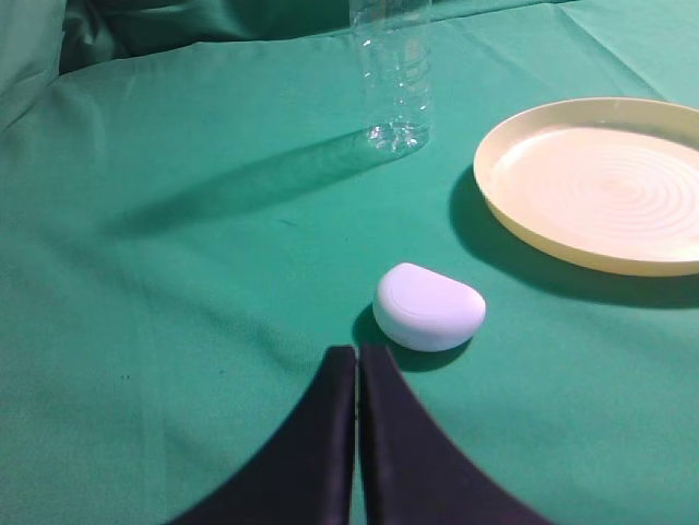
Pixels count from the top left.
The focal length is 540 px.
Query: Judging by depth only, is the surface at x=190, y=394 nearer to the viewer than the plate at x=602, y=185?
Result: yep
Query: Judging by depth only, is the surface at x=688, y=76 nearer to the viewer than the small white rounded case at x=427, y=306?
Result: nope
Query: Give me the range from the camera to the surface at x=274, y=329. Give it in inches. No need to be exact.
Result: 12in
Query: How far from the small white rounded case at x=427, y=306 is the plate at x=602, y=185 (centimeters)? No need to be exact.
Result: 17cm
